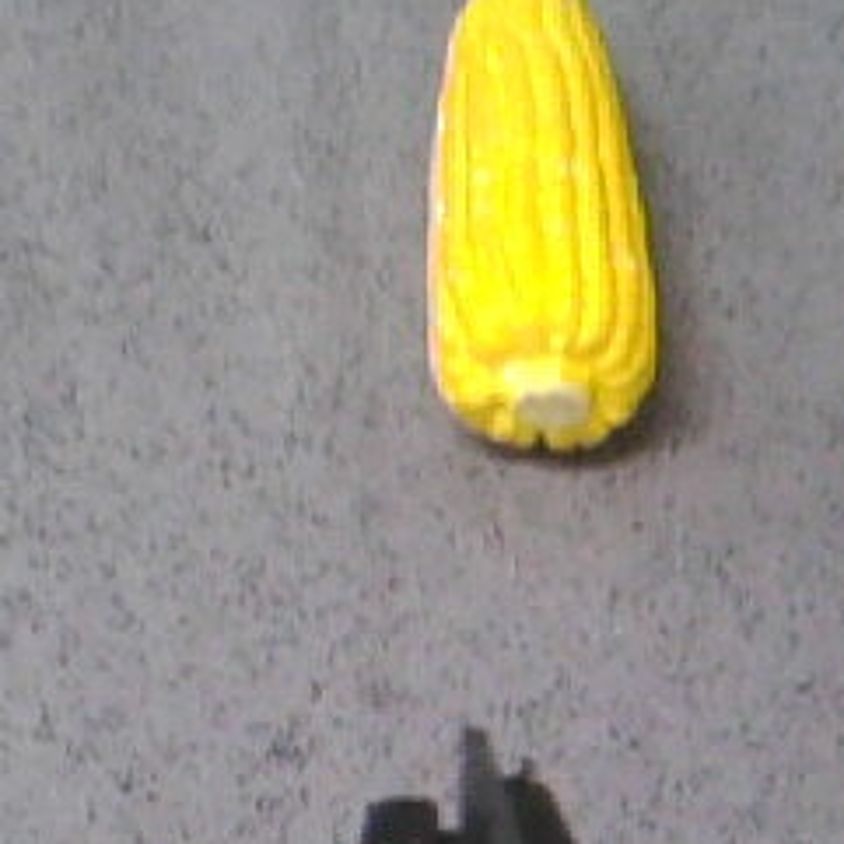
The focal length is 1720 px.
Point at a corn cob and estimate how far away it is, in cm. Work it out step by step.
Location: (544, 201)
Endpoints: (429, 201), (646, 201)
Size in pixels = 646 - 429 = 217 px
True size ≈ 5.0 cm
Depth = focal length · true size / size in pixels = 1720 · 5.0 / 217 = 39.6 cm
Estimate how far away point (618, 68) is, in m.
0.497
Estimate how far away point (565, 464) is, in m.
0.391
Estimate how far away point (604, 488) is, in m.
0.386
